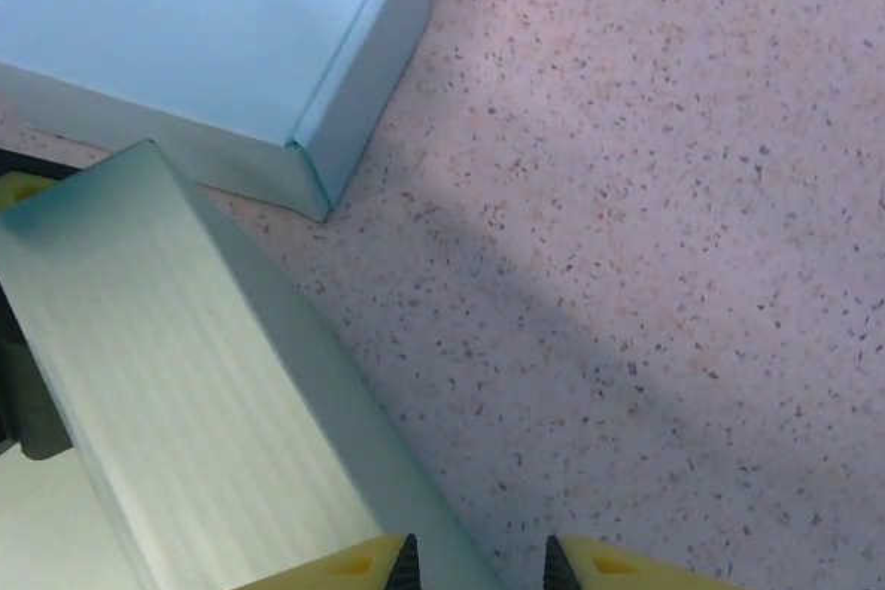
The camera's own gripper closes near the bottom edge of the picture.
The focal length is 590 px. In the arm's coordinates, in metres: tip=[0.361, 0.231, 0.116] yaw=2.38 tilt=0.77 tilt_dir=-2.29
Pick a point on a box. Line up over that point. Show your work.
Box: pixel (259, 88)
Going straight down, the gripper lands at: (494, 550)
Offset right in the image: about -0.078 m
Offset up in the image: about 0.153 m
Image right, in the arm's axes = (cos(yaw), sin(yaw)) = (cos(2.38), sin(2.38)) = (-0.724, 0.690)
Image up, in the arm's axes = (-sin(yaw), cos(yaw)) = (-0.690, -0.724)
Move = offset right * image right + offset up * image up = -0.078 * (-0.724, 0.690) + 0.153 * (-0.690, -0.724) = (-0.049, -0.165) m
Goal = tip + move = (0.361, 0.231) + (-0.049, -0.165) = (0.312, 0.066) m
Distance to move = sqrt((-0.049)^2 + (-0.165)^2) = 0.172 m
Lined up to begin with (within 0.02 m)? 0.172 >= 0.02, so no
